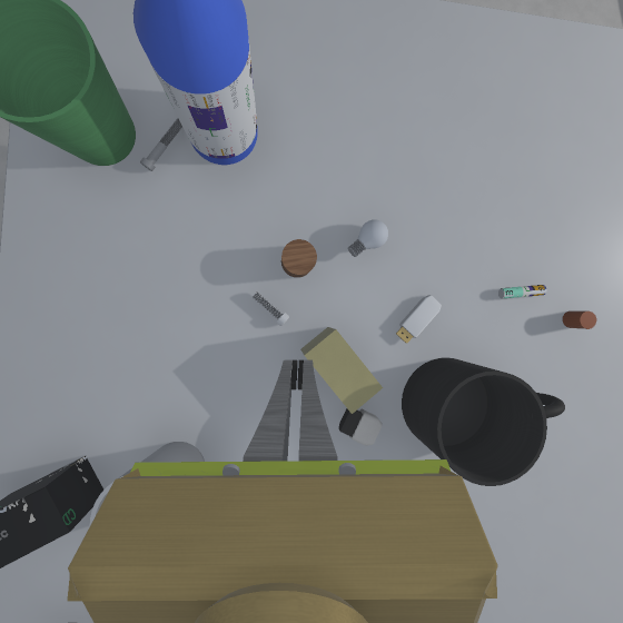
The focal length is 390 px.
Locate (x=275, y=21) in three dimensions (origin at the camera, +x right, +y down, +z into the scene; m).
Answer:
(-0.034, -0.270, 0.360)

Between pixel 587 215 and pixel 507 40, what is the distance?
0.191 m

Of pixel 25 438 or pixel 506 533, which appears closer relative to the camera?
pixel 25 438

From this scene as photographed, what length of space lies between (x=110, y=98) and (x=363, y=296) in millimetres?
255

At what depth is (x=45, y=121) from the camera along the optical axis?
0.795 feet

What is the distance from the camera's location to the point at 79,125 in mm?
262

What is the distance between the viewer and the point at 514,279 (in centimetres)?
38.3

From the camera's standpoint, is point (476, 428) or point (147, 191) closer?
point (147, 191)

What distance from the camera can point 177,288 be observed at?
35.3cm

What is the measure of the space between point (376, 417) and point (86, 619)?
1.042 feet

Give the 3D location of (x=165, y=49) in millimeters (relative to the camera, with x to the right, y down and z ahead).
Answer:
(-79, -142, 208)

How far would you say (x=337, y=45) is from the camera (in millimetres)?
365

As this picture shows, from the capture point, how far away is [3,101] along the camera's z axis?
0.871 ft

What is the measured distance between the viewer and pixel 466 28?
37.7 cm

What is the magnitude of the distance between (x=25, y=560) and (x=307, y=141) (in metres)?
0.455

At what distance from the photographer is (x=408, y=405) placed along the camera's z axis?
1.157ft
